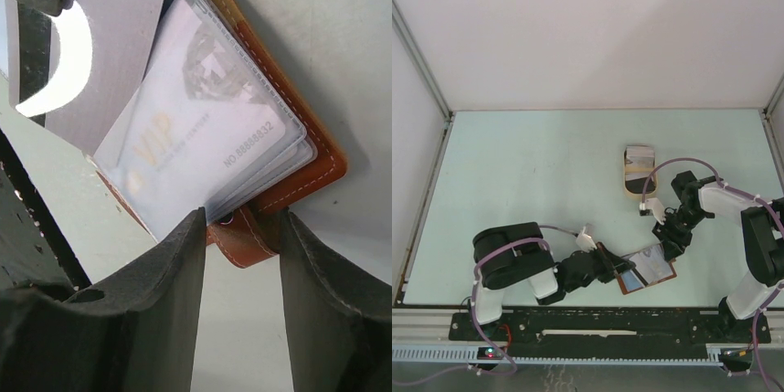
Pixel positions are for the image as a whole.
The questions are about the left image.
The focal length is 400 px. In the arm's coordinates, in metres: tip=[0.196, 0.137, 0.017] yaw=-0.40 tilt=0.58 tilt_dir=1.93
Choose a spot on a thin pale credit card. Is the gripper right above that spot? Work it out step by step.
Thin pale credit card: pixel (101, 54)
Going straight down, the gripper lands at: (241, 217)
Gap right in the image ≈ -0.049 m
Gap up in the image ≈ 0.057 m
Image right, in the arm's axes = (cos(yaw), sin(yaw)) = (cos(-0.40), sin(-0.40)) = (0.921, -0.389)
Image up, in the arm's axes = (-sin(yaw), cos(yaw)) = (0.389, 0.921)
Move = gap right × image right + gap up × image up = -0.049 × (0.921, -0.389) + 0.057 × (0.389, 0.921) = (-0.023, 0.072) m
Target = tip + move = (0.196, 0.137) + (-0.023, 0.072) = (0.173, 0.209) m
Distance to move = √((-0.023)² + 0.072²) = 0.076 m
Lined up (within 0.02 m)? 0.076 ≥ 0.02, so no
